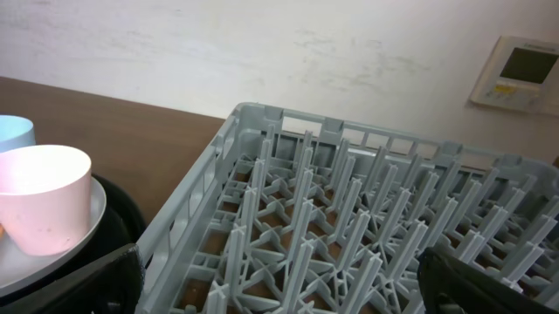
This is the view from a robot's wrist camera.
How far away from the fingertips is the pink cup near 45,170?
Answer: About 293 mm from the pink cup near 45,170.
What is the current distance between the fingertips and the light-blue cup near 16,126?
Answer: 344 mm, roughly.
